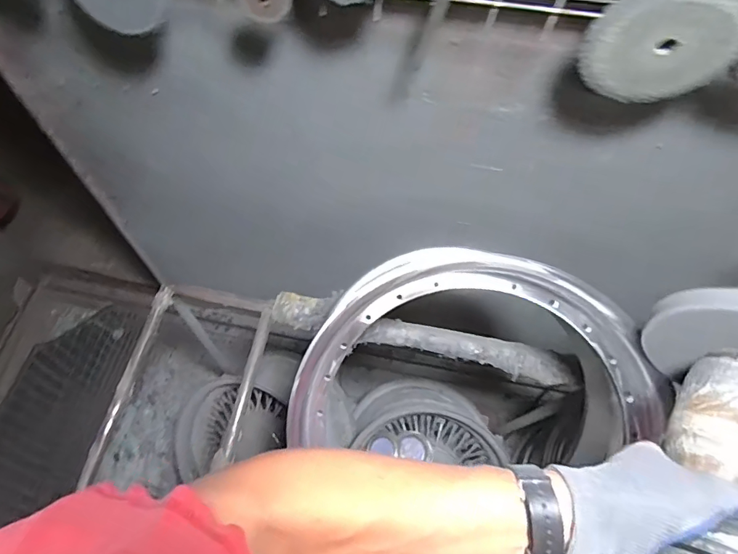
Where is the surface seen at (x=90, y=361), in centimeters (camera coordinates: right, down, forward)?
(-84.7, 25.3, 127.3)

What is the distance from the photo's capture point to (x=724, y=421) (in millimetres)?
401

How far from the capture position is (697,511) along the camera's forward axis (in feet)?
1.074

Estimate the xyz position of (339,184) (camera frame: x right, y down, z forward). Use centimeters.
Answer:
(-5.9, -17.2, 80.0)

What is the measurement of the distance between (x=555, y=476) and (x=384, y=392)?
33.02 inches

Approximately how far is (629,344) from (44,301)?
5.082 feet

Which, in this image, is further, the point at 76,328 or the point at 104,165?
the point at 76,328

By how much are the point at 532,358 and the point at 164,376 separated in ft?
3.489

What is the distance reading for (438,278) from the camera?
0.547m

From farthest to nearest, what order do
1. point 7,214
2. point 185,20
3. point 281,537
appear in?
point 7,214
point 185,20
point 281,537

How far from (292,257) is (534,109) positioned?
510 millimetres

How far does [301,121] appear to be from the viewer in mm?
692

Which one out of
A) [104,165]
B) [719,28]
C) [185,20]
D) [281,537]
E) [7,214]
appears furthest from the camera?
[7,214]

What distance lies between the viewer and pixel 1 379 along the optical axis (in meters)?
1.251

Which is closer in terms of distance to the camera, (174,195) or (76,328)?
(174,195)

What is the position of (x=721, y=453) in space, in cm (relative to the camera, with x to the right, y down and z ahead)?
(26.5, 13.2, 38.5)

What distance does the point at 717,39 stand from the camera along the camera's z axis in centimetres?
41.5

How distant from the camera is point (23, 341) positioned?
1.278 m

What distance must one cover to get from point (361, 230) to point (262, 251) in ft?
0.696

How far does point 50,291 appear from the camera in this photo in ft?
4.410

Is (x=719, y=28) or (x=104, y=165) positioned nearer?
(x=719, y=28)

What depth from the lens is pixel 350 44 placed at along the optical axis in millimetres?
523

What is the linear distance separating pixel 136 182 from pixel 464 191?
0.637m
